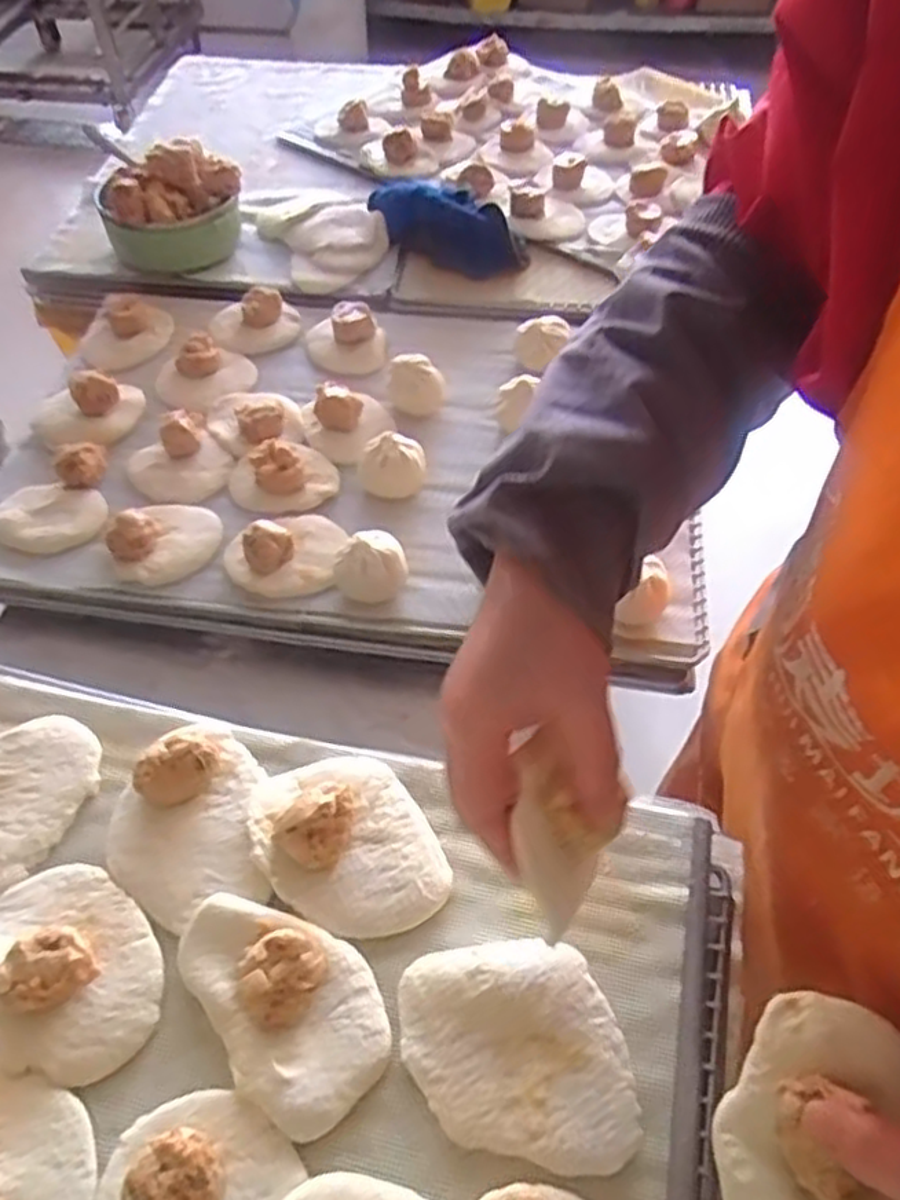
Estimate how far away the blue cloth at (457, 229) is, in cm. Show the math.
Opposite edges: (371, 193), (525, 263)
Physical size ≈ 17.8 cm
Size in pixels = √((525 - 371)² + (263 - 193)²) = 169 px
Focal length ≈ 880 px
Distance = focal length · physical size / size in pixels = 880 · 17.8 / 169 = 92.7 cm
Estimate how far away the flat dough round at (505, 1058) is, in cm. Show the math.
Opposite edges: (400, 1057), (629, 1057)
Physical size ≈ 10.3 cm
Size in pixels = 629 - 400 = 229 px
Distance = focal length · physical size / size in pixels = 880 · 10.3 / 229 = 39.6 cm
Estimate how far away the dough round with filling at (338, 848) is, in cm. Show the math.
Opposite edges: (254, 853), (445, 853)
Physical size ≈ 9.8 cm
Size in pixels = 445 - 254 = 191 px
Distance = focal length · physical size / size in pixels = 880 · 9.8 / 191 = 45.2 cm
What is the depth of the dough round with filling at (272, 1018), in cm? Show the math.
Opposite edges: (191, 918), (370, 1090)
Physical size ≈ 11.4 cm
Size in pixels = √((370 - 191)² + (1090 - 918)²) = 248 px
Distance = focal length · physical size / size in pixels = 880 · 11.4 / 248 = 40.5 cm
